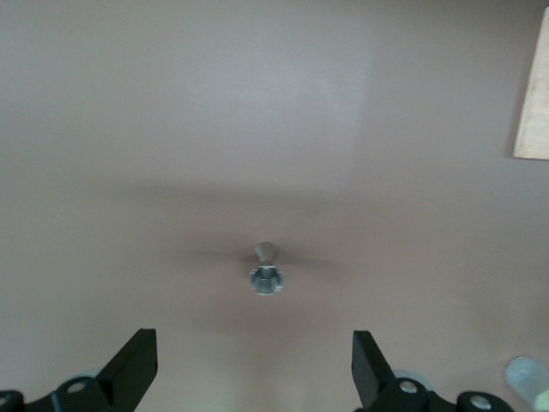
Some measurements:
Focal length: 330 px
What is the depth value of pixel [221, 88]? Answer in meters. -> 0.531 m
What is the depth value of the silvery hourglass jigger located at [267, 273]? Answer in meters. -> 0.503 m
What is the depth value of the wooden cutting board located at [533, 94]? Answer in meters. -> 0.546 m
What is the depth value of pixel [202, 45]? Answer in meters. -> 0.513 m
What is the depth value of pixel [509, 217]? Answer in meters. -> 0.610 m
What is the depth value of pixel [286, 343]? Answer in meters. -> 0.654 m
